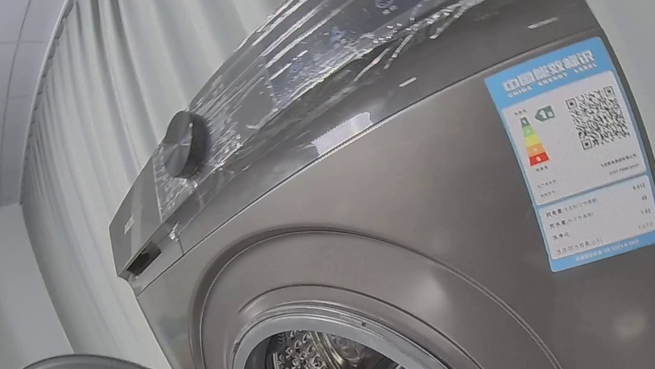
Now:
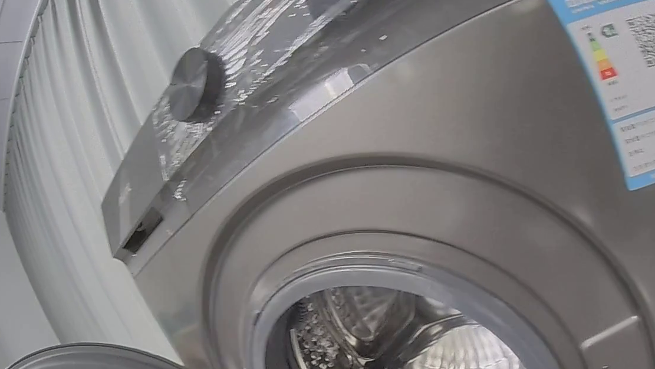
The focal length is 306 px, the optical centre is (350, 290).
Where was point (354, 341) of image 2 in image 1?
[341, 361]
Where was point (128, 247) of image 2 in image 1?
[131, 270]
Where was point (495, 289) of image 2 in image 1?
[431, 347]
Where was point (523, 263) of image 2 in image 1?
[455, 327]
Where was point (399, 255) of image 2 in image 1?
[350, 309]
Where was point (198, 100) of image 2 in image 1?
[187, 159]
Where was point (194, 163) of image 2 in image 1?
[184, 210]
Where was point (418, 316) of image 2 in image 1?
hidden
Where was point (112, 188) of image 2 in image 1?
[119, 214]
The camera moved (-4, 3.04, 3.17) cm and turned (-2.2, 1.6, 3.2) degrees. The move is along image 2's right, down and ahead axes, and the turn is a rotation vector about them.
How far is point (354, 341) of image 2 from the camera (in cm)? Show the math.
In image 1: (341, 361)
Lens distortion: small
With the camera's turn undone = (341, 361) rotated by (2.2, -1.6, -3.2) degrees = (336, 349)
Shift in x = 336 - 354 = -18 px
Pixels from centre = 336 - 350 = -14 px
Depth = (focal length * move right - pixels from centre * move ahead) / shift = (306 * (-4) - (-14) * 3.17) / (-18) = (-1224 - (-44.38)) / (-18) = -1179.62 / (-18) = 65.5 cm
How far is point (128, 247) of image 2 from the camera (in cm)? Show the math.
In image 1: (131, 270)
Lens distortion: too large to triangulate
Estimated depth ≈ 35.1 cm
